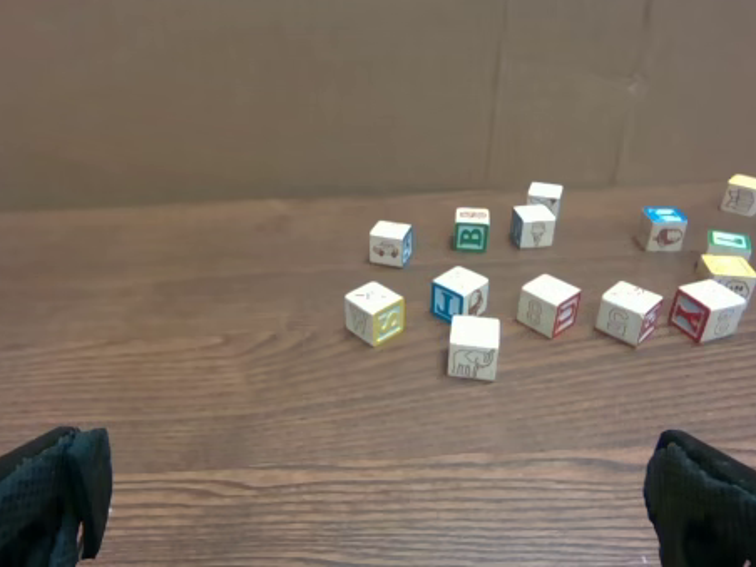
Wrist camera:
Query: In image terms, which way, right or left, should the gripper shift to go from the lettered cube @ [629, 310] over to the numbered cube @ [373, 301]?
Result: Left
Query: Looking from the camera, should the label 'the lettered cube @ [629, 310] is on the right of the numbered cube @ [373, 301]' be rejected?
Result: No
